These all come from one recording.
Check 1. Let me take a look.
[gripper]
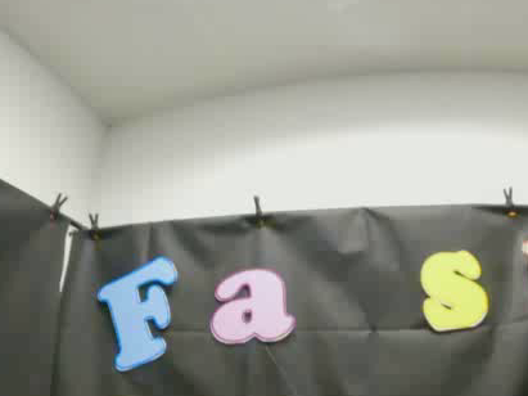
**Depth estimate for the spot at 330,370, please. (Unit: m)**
0.843 meters

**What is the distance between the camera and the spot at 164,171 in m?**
2.201 meters

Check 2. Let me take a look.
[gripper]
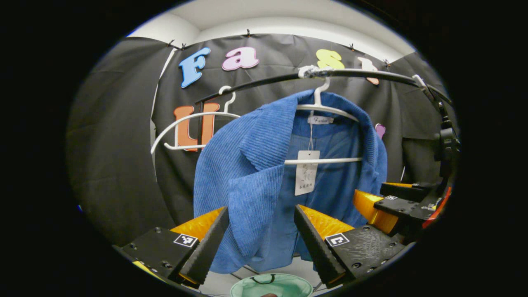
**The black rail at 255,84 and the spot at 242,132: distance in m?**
0.148 meters

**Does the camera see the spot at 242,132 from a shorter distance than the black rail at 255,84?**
Yes

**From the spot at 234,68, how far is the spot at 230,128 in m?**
0.611 meters

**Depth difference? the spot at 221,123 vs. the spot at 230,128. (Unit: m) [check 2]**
0.428 meters

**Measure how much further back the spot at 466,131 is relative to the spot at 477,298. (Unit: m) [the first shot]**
1.080 meters

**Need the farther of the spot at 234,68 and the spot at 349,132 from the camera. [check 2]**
The spot at 234,68

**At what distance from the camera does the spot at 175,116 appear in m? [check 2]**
0.606 meters

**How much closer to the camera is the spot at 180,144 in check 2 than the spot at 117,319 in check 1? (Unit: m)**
0.375 meters

